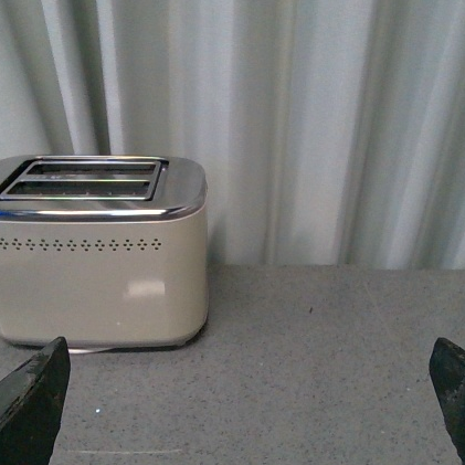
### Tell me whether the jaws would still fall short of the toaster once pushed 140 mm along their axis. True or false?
true

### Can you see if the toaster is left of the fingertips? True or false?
true

